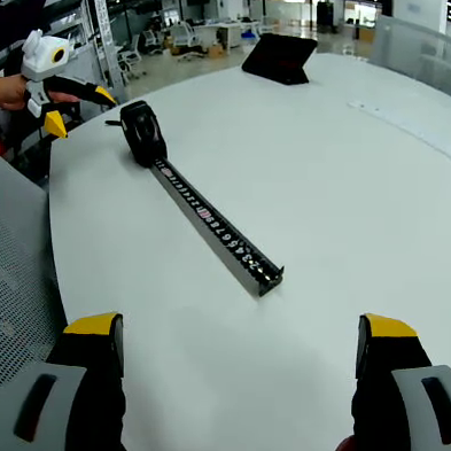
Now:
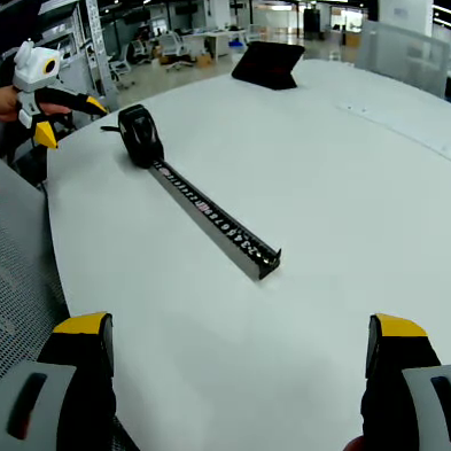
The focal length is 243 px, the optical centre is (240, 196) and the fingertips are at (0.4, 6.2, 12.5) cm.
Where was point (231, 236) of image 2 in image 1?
[232, 248]
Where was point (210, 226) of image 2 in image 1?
[211, 235]
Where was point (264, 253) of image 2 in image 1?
[266, 268]
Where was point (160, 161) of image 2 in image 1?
[162, 160]
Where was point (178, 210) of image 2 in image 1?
[179, 214]
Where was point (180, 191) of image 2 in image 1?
[182, 194]
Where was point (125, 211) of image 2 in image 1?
[125, 213]
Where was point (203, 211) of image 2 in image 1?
[204, 219]
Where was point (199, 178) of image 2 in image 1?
[201, 180]
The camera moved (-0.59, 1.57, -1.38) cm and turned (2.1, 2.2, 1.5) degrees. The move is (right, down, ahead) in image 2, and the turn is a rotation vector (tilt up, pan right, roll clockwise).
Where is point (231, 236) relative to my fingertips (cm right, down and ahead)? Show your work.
Match in image 1: (232, 248)
Lens distortion: small
Without the rotation = (232, 248) rotated by (-2.1, -2.2, -1.5) degrees = (224, 258)
Parallax in y = 258 - 236 = 22 px
Pixels from centre = 258 - 196 = 62 px
Depth = (focal length · move down - pixels from centre · move ahead) / parallax = (243 · 1.57 - 62 · (-1.38)) / 22 = (381.51 - (-85.56)) / 22 = 467.07 / 22 = 21.2 cm
Right of the camera = (x - centre x) · depth / focal length = (231 - 240) · 21.2 / 243 = -0.8 cm
Down from the camera = (y - centre y) · depth / focal length = (236 - 196) · 21.2 / 243 = 3.5 cm
From the fingertips = (right, down, depth) - fingertips = (-0.8, 3.5, 21.2) - (0.4, 6.2, 12.5) = (-1.2, -2.7, 8.7) cm
Between the fingers? no
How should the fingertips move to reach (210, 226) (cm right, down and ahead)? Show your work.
Match in image 1: (211, 235)
Lens distortion: small
Without the rotation = (211, 235) rotated by (-2.1, -2.2, -1.5) degrees = (202, 245)
Parallax in y = 245 - 226 = 19 px
Pixels from centre = 245 - 196 = 49 px
Depth = (focal length · move down - pixels from centre · move ahead) / parallax = (243 · 1.57 - 49 · (-1.38)) / 19 = (381.51 - (-67.62)) / 19 = 449.13 / 19 = 23.6 cm
Right of the camera = (x - centre x) · depth / focal length = (210 - 240) · 23.6 / 243 = -2.9 cm
Down from the camera = (y - centre y) · depth / focal length = (226 - 196) · 23.6 / 243 = 2.9 cm
From the fingertips = (right, down, depth) - fingertips = (-2.9, 2.9, 23.6) - (0.4, 6.2, 12.5) = (-3.3, -3.3, 11.1) cm
Between the fingers? no
